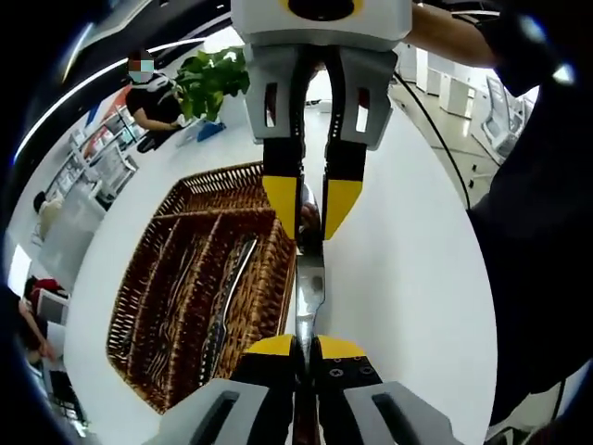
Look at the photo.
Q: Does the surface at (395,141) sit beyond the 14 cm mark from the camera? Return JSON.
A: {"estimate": true}
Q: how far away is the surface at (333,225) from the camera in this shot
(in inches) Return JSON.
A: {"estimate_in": 5.0}
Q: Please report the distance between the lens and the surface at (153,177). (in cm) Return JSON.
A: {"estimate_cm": 51.7}
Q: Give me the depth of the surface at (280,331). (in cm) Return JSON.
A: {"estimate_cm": 18.2}
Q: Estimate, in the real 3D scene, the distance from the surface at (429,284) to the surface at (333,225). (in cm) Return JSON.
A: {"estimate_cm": 14.1}
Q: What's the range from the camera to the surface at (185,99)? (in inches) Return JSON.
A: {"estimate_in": 15.7}
